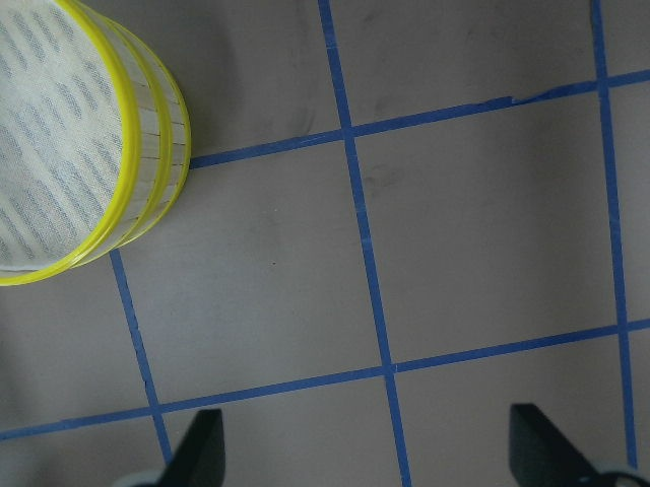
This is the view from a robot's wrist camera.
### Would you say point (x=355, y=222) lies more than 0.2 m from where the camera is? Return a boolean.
true

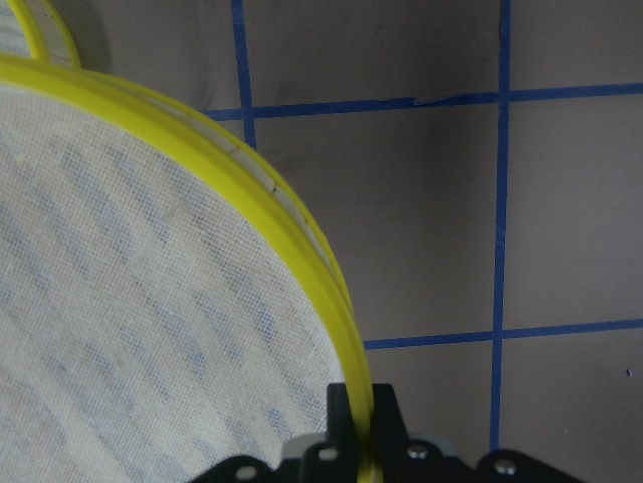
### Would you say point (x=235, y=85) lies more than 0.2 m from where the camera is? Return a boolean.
true

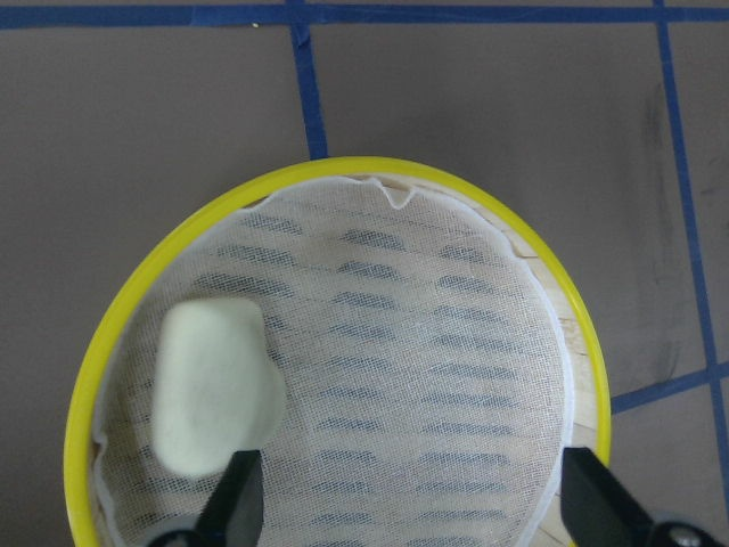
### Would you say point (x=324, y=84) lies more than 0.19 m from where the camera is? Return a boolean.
true

